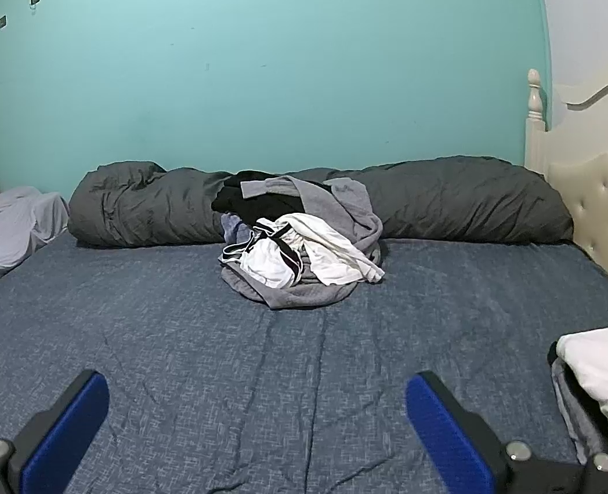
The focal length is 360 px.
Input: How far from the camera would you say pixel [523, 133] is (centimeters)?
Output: About 130.1cm.
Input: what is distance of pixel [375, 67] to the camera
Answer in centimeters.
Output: About 128.1cm.
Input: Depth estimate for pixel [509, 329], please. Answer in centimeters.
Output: About 72.0cm.
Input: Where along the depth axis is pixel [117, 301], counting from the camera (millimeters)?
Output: About 886mm.
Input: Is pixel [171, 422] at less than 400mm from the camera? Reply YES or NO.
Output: NO.
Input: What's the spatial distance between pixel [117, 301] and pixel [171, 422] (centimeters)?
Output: About 47.5cm.
